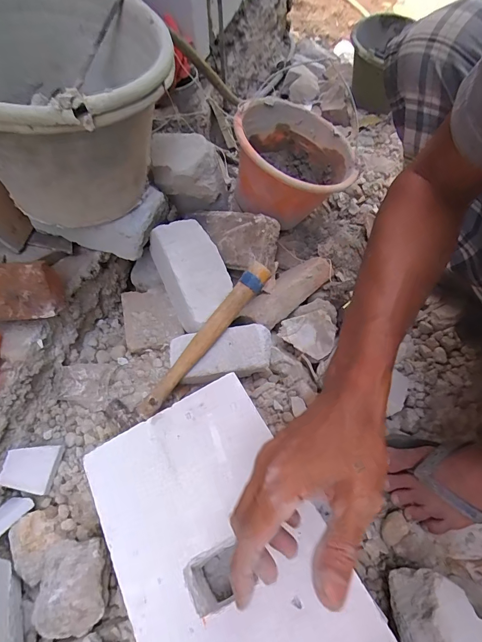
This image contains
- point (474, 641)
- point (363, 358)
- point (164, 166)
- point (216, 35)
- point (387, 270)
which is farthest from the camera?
point (216, 35)

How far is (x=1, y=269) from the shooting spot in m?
0.51

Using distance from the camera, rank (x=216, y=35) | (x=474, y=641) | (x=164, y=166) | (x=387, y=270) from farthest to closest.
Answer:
(x=216, y=35), (x=164, y=166), (x=474, y=641), (x=387, y=270)

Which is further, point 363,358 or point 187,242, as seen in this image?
point 187,242

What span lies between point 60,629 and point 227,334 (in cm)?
42.1

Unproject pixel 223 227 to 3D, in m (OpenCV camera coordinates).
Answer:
(-0.032, -0.175, 0.690)

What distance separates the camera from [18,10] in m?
0.47

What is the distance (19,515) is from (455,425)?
0.66 m

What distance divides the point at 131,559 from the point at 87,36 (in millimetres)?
665

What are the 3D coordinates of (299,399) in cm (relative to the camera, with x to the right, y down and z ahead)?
(9.1, 12.2, 56.4)

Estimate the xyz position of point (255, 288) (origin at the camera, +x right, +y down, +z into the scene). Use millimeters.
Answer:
(24, -51, 576)

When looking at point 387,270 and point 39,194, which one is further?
point 39,194

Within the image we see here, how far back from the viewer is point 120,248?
602 millimetres

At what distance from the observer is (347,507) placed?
23.8 centimetres

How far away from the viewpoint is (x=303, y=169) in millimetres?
808

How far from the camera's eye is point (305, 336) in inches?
25.11

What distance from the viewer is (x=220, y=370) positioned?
57.2 cm

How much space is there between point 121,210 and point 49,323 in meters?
0.21

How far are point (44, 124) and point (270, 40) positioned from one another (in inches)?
48.42

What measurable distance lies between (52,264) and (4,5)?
33.5 centimetres

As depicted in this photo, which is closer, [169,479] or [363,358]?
[363,358]

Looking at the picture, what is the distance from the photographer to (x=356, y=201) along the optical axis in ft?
2.89

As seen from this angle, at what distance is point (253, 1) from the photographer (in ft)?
3.49
